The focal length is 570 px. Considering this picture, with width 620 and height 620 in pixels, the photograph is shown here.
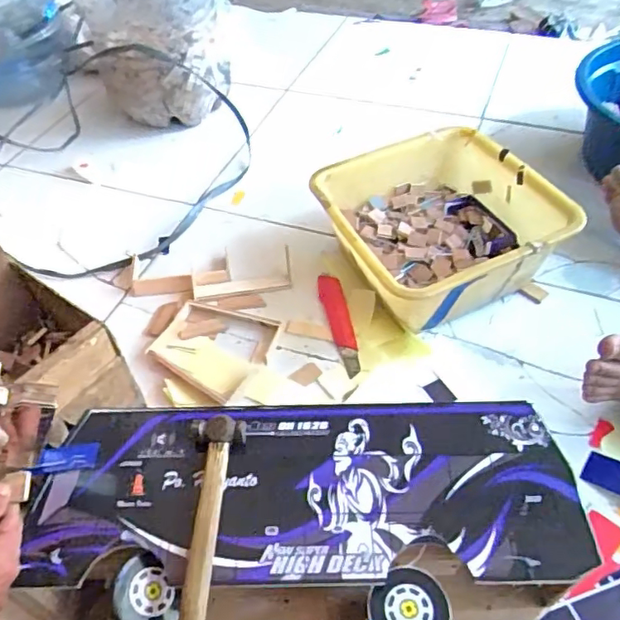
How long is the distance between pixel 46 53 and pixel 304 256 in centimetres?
78.1

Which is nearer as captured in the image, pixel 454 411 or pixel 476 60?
pixel 454 411

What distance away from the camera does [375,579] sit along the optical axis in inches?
16.90

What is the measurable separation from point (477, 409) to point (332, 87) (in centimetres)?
92.2

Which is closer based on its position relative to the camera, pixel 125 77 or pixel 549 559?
pixel 549 559

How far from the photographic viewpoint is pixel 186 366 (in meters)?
0.728

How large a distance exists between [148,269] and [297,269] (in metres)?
0.219

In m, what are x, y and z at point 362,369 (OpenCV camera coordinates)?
(0.065, 0.073, 0.702)

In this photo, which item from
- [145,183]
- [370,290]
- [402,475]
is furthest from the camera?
[145,183]

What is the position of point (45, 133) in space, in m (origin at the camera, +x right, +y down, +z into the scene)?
(-0.511, -0.340, 1.101)

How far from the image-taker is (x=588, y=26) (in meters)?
1.414

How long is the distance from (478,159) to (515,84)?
370 millimetres

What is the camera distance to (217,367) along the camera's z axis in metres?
0.721

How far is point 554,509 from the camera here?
0.455m

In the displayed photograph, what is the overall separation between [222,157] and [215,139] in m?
0.058

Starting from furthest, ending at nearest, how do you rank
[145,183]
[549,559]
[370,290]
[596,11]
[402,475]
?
[596,11], [145,183], [370,290], [402,475], [549,559]

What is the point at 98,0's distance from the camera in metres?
0.983

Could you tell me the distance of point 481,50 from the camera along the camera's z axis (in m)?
1.166

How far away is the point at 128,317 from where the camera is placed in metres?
0.787

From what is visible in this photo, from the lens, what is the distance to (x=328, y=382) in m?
0.701

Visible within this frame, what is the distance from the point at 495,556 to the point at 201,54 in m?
0.908

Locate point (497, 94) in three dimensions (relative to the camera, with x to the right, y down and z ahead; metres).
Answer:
(0.351, -0.403, 1.069)

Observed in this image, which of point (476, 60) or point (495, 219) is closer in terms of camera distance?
point (495, 219)
